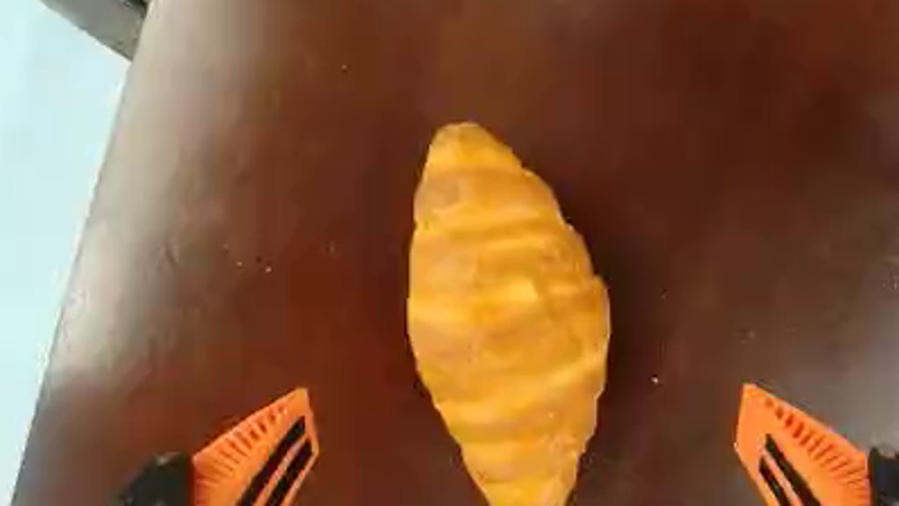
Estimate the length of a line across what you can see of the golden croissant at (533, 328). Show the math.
Actual size ≈ 6.6 cm
Edge pixels: (409, 328), (608, 328)
Size in the image = 608 - 409 = 199 px
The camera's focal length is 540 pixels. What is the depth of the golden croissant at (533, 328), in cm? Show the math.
Distance from the camera = focal length * actual size / size in the image = 540 * 6.6 / 199 = 17.9 cm
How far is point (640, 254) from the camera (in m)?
0.206
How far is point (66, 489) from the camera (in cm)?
23.1
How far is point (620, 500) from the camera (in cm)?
21.7
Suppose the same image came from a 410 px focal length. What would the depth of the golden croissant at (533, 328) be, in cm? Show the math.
Distance from the camera = focal length * actual size / size in the image = 410 * 6.6 / 199 = 13.6 cm
